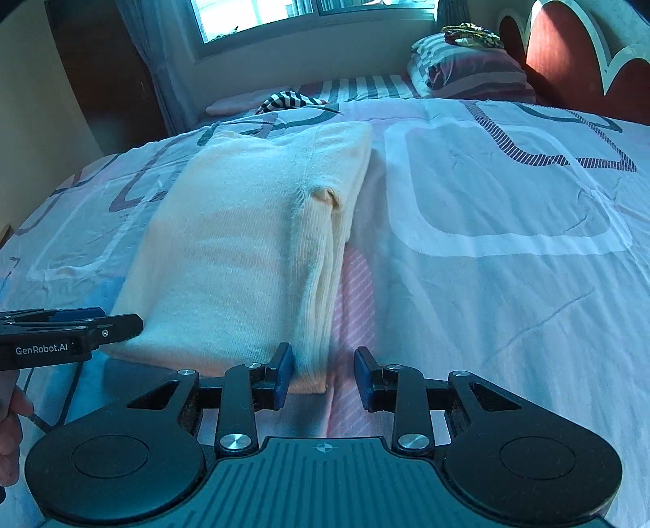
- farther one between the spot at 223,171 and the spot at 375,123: the spot at 375,123
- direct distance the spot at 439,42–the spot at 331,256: 153.3 centimeters
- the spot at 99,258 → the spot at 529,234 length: 43.7 centimeters
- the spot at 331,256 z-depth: 19.3 centimeters
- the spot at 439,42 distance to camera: 105.6 centimeters
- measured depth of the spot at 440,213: 22.9 centimeters
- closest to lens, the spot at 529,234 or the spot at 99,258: the spot at 529,234
